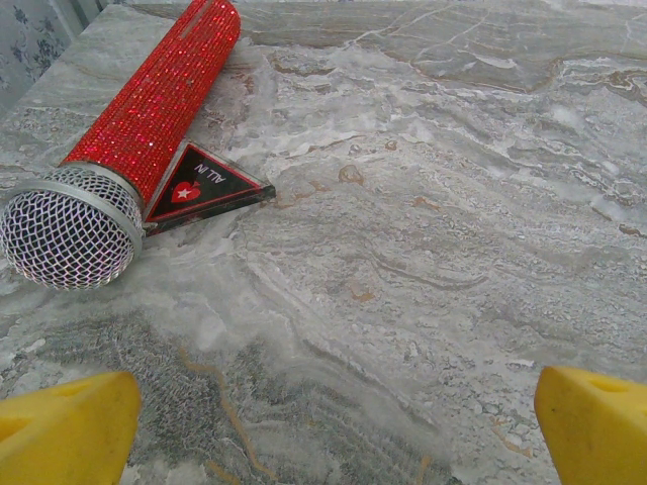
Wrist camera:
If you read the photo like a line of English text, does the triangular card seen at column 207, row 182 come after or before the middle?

before

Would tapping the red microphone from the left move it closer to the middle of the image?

yes

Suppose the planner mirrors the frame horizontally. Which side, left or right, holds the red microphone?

right

